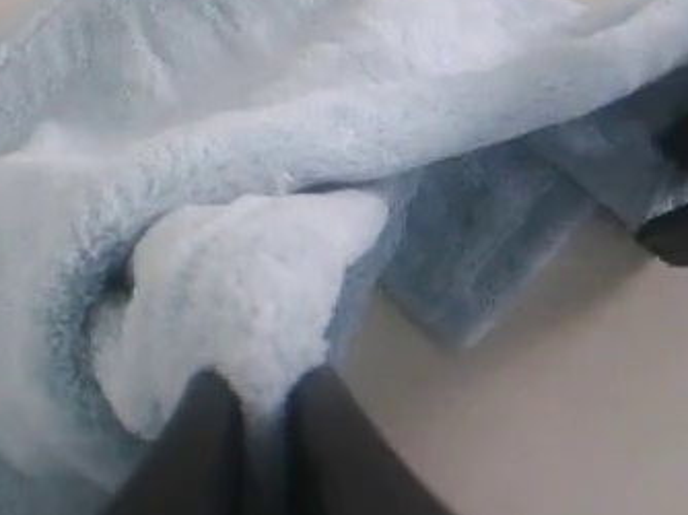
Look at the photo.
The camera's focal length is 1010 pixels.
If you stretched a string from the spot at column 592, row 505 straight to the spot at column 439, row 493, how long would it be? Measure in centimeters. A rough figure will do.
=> 5cm
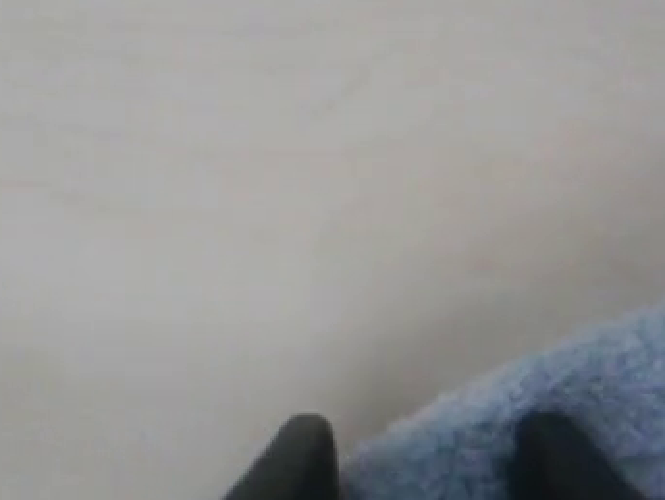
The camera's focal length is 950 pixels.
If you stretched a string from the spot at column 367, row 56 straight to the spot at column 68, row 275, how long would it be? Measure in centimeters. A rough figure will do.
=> 6cm
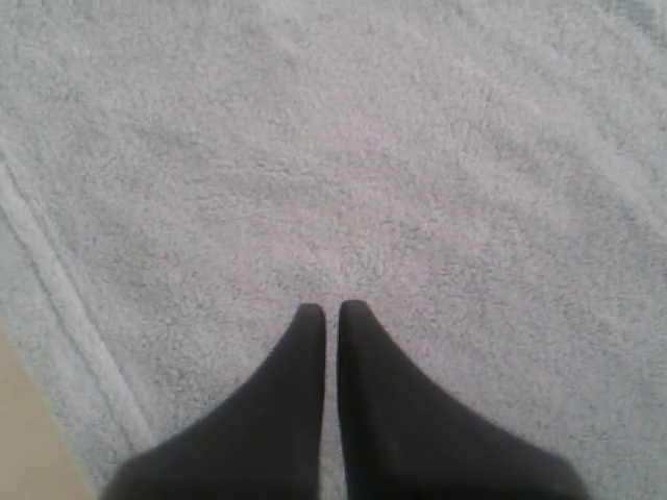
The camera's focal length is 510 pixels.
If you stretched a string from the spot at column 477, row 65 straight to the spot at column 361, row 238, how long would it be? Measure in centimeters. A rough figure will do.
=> 6cm
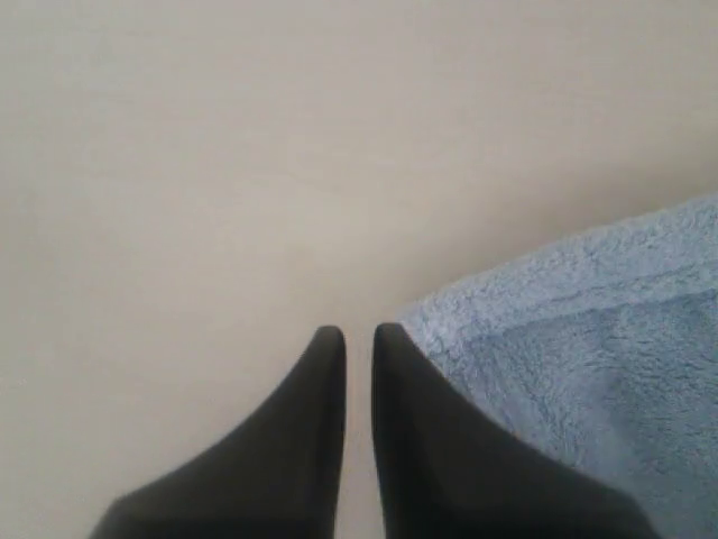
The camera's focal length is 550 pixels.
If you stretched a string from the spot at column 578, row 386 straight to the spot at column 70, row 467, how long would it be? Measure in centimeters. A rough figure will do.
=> 26cm
